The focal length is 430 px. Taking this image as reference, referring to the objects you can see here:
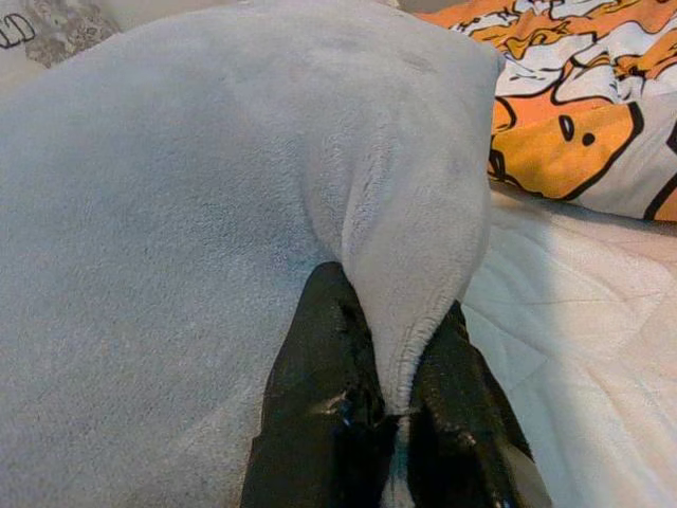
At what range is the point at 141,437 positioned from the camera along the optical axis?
78 mm

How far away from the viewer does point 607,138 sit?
0.966 ft

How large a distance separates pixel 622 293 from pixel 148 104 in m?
0.267

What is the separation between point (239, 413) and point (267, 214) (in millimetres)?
44

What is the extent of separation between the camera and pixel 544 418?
0.214m

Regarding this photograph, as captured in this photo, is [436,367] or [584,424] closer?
[436,367]

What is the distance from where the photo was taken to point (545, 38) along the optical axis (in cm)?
61.0

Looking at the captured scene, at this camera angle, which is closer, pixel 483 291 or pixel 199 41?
pixel 199 41

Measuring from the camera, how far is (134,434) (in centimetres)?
7.8

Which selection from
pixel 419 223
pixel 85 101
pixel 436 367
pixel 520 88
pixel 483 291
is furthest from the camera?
pixel 520 88

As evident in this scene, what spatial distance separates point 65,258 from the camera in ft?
0.305

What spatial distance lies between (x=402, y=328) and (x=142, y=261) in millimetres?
60

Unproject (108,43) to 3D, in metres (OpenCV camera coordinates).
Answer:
(-0.082, -0.074, 0.154)

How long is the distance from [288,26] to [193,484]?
14.3 centimetres

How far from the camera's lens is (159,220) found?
99 mm

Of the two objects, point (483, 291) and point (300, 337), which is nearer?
point (300, 337)

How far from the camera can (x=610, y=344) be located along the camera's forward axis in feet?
0.762

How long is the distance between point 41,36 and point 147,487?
1.196 m

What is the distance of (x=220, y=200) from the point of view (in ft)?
0.337

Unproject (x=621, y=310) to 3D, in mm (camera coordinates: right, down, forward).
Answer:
(162, 33, 246)

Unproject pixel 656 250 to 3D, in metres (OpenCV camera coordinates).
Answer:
(0.200, -0.001, 0.271)

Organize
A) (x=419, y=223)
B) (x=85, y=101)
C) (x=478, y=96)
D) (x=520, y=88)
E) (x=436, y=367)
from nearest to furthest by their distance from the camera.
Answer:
(x=436, y=367), (x=419, y=223), (x=85, y=101), (x=478, y=96), (x=520, y=88)

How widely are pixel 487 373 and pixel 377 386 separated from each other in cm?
1.6
